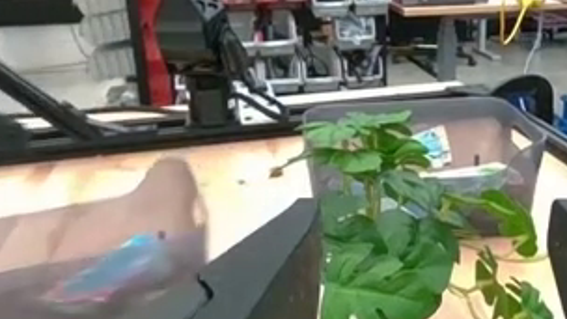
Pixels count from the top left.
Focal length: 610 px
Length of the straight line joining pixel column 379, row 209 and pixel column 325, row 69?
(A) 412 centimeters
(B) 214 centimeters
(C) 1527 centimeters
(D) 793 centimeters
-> (B) 214 centimeters
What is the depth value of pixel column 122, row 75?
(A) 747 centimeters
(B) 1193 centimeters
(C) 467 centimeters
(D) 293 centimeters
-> (D) 293 centimeters
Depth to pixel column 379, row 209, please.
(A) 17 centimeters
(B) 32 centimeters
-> (B) 32 centimeters
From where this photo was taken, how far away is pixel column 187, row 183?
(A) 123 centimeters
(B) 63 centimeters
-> (B) 63 centimeters
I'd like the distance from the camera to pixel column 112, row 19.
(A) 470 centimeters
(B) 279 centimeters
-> (B) 279 centimeters
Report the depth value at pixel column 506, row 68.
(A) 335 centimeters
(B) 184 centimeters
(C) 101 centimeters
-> (A) 335 centimeters
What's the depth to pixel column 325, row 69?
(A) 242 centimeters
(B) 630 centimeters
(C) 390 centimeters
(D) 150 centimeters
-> (A) 242 centimeters
